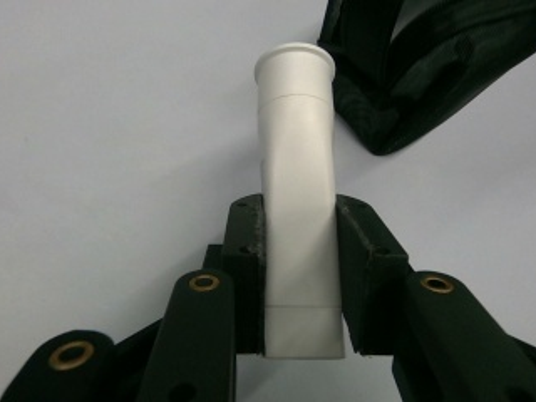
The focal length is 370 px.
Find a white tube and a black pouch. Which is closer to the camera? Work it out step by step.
White tube: at (297, 193), depth ≈ 9.8 cm
Black pouch: at (429, 67), depth ≈ 13.1 cm
Compare the depths: 9.8 < 13.1
Answer: white tube
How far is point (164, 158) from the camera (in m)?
0.16
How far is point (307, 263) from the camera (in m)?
0.09
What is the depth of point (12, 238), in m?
0.13
